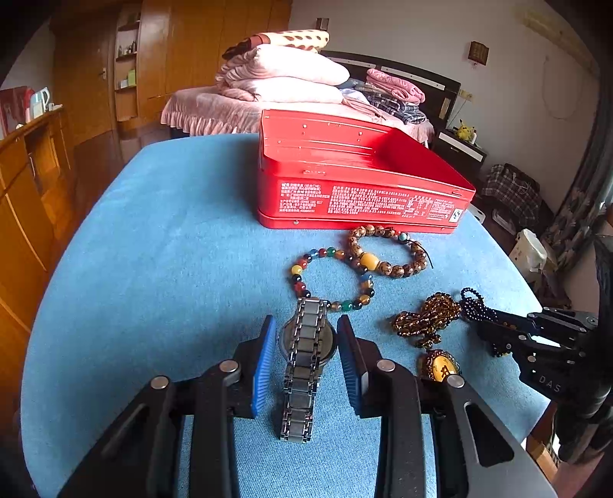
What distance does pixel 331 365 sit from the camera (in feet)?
0.444

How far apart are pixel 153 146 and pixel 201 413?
0.468m

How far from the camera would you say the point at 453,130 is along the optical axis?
171.7 centimetres

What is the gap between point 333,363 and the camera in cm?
13.6

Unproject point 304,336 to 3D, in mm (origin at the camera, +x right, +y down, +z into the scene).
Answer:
(-1, 36, 108)

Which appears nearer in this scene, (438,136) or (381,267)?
(381,267)

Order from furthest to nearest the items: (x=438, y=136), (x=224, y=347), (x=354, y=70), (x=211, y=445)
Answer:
1. (x=354, y=70)
2. (x=438, y=136)
3. (x=224, y=347)
4. (x=211, y=445)

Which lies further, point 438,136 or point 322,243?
point 438,136

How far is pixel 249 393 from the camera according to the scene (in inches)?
2.54

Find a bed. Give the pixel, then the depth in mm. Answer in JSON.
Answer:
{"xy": [214, 110], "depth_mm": 1050}

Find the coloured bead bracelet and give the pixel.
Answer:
[333,280]

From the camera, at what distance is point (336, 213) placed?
21.4cm

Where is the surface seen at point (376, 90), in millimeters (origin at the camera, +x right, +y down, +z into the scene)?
(551, -1342, 1433)

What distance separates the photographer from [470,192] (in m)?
0.216

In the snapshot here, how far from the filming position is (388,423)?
0.161 ft

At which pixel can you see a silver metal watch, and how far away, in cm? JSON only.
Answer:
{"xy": [307, 341], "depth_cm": 10.6}

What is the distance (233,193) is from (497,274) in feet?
1.116

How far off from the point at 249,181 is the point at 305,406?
0.251m

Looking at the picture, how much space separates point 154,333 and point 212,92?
1654 mm

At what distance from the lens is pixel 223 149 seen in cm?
33.9
